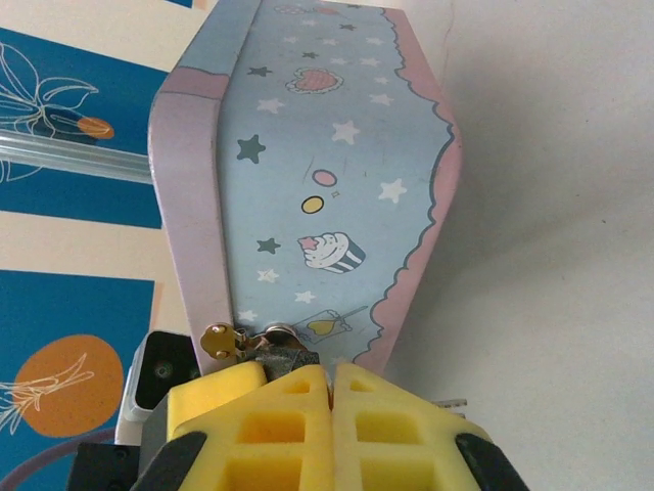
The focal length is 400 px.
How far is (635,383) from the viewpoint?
0.372 ft

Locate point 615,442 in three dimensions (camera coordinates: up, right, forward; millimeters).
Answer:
(-58, 86, 116)

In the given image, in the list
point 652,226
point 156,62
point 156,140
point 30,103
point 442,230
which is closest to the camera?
point 156,140

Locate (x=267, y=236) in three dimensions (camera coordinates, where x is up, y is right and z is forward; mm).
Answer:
(2, -15, 108)

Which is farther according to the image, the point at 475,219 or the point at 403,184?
the point at 475,219

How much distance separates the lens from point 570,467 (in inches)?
5.02

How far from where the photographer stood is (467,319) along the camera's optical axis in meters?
0.177

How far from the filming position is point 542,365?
5.54 inches

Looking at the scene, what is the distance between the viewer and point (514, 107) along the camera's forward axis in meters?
0.166

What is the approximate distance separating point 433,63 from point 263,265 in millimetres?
172

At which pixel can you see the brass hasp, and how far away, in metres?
[218,341], 0.135 metres

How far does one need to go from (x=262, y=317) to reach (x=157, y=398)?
0.099 metres

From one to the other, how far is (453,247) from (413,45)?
0.097m

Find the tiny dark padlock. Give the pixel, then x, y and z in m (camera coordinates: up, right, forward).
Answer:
(283, 353), at (-0.036, -0.013, 0.133)

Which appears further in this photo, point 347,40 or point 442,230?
point 442,230

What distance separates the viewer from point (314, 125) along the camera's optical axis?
0.306 feet

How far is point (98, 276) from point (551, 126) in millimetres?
775

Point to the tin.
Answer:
(327, 164)

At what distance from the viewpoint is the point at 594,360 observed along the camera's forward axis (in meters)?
0.125

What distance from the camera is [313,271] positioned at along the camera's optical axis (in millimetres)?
117
